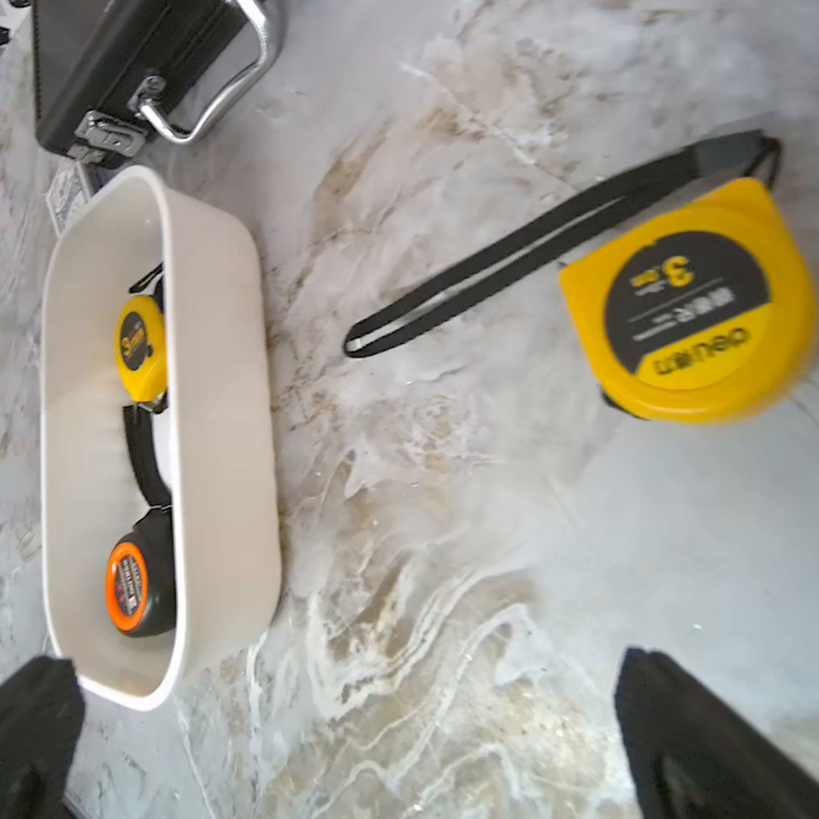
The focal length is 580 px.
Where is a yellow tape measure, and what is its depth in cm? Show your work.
Location: (691, 299)
Edges: (652, 220), (745, 415)
Span in pixels = √((745 − 652)² + (415 − 220)²) = 216 px
Real span ≈ 5.3 cm
Depth = focal length × real span ÷ span in pixels = 580 × 5.3 ÷ 216 = 14.2 cm
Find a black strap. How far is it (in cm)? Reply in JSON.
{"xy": [633, 189], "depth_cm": 18.2}
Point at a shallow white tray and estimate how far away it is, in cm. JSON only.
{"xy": [144, 224], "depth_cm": 35.1}
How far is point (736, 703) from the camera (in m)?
0.16
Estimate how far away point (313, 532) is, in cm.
28.1
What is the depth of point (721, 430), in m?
0.17
